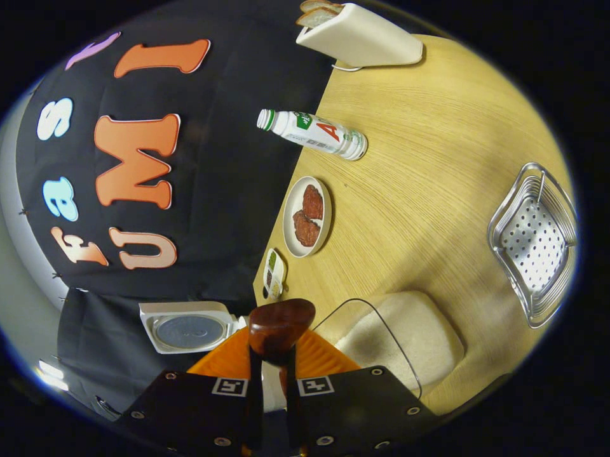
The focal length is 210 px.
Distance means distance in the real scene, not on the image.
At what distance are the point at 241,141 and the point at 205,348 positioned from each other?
28.31 inches

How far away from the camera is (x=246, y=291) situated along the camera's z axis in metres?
1.129

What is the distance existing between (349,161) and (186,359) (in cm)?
128.4

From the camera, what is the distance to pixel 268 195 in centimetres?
73.3

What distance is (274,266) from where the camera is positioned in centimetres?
65.3

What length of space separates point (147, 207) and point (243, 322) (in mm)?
575

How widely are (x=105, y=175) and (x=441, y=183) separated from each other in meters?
0.864

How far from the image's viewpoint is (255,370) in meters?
0.073

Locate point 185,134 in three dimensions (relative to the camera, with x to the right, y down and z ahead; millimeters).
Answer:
(-339, -324, 472)

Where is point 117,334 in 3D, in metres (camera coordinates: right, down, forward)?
(-1.125, 0.768, 0.681)

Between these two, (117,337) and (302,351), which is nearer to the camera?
(302,351)

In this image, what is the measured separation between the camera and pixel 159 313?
0.305 metres

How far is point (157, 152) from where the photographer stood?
1.525ft

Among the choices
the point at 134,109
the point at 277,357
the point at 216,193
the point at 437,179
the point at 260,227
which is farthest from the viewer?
the point at 260,227

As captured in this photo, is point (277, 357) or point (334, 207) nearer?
point (277, 357)

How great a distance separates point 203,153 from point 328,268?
0.521 meters

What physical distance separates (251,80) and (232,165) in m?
0.327

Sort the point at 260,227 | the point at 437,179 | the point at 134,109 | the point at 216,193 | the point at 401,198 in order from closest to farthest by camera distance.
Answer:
the point at 437,179, the point at 401,198, the point at 134,109, the point at 216,193, the point at 260,227

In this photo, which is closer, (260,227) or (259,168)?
(259,168)

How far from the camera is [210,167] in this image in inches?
22.77

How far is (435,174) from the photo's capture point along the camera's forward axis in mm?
213

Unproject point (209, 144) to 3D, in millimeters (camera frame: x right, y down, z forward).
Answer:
(-279, -296, 524)

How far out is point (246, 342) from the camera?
100mm
